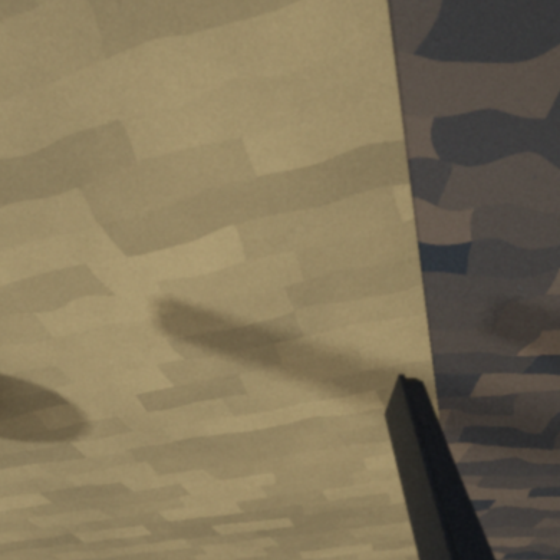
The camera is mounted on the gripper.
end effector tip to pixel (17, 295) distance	5.9cm
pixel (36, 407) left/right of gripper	left
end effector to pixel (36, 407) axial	3.7cm
